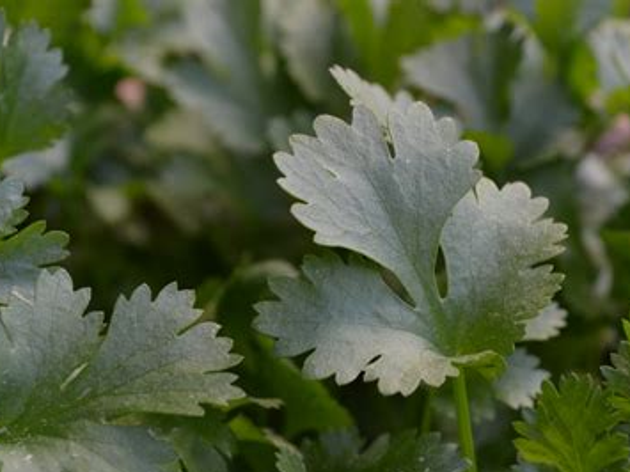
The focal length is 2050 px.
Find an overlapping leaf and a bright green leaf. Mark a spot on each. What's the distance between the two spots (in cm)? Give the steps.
Overlapping leaf: pixel (403, 233), depth: about 29.9 cm
Bright green leaf: pixel (572, 455), depth: about 29.1 cm
Offset in the image plane: about 4.0 cm
Depth offset = 29.9 - 29.1 = 0.8 cm
Straight-line distance = sqrt(offset in the image plane^2 + depth offset^2) = sqrt(4.0^2 + 0.8^2) = 4.1 cm
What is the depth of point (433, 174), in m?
0.300
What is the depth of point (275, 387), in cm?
32.5
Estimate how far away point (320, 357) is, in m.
0.287
